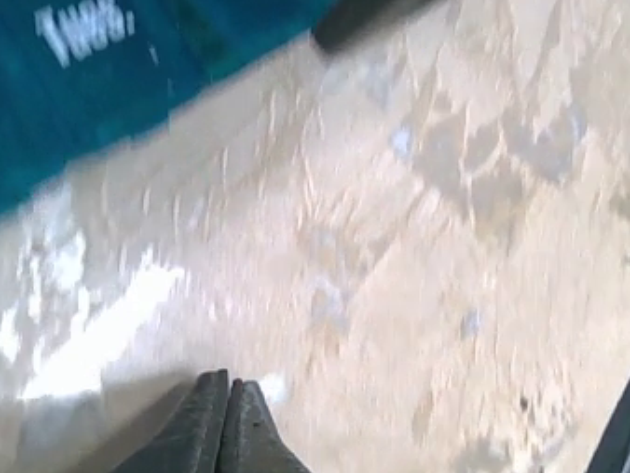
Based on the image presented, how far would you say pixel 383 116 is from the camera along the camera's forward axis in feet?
0.632

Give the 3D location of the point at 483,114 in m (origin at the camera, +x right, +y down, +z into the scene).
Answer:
(0.049, -0.036, 0.219)

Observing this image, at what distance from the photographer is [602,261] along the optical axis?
9.88 inches

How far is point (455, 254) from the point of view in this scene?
0.204 meters

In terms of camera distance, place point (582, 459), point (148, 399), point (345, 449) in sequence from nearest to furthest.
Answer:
point (148, 399) → point (345, 449) → point (582, 459)

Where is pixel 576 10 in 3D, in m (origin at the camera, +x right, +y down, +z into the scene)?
(0.089, -0.077, 0.258)

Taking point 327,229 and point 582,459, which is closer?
point 327,229

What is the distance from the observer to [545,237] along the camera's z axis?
231mm

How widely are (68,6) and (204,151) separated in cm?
4.8

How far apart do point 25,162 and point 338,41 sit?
57 millimetres

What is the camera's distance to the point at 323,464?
0.167m

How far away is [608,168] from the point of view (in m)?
0.260

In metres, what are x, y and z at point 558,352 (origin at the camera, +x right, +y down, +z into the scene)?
(0.076, 0.037, 0.230)

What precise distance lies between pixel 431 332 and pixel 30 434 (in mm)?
107

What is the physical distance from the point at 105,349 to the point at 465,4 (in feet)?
0.483

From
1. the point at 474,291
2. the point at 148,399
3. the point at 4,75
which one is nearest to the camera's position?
the point at 4,75

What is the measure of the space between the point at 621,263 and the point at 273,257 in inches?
5.87

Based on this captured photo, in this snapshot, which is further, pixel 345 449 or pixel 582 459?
pixel 582 459

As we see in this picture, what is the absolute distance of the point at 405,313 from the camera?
0.622ft

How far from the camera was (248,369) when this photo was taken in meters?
0.158

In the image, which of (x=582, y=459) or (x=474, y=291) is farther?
(x=582, y=459)

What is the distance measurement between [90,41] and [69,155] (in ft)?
0.062

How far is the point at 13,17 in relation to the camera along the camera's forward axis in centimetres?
11.1
